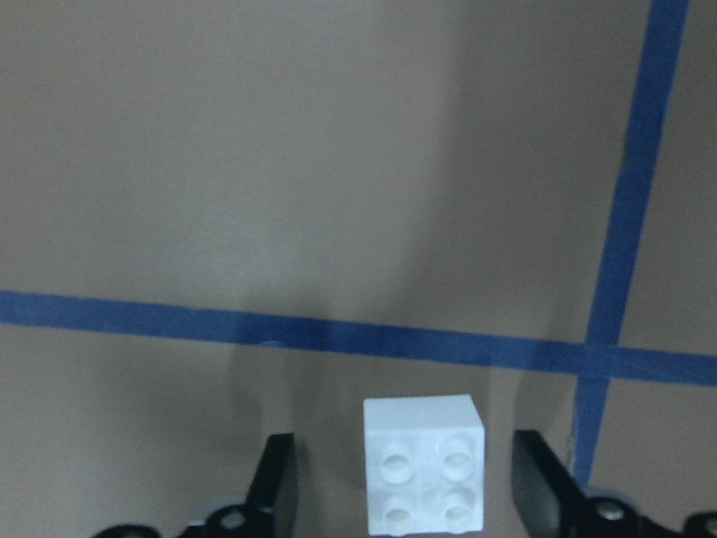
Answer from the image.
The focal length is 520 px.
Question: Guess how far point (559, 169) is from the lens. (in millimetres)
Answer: 143 mm

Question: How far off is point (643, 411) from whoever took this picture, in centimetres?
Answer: 15.8 cm

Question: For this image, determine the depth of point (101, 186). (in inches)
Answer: 5.6 in

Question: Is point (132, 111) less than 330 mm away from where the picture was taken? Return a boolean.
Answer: true

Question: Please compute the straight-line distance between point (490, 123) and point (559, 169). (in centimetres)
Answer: 2.3 cm

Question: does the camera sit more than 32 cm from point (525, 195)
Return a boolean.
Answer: false

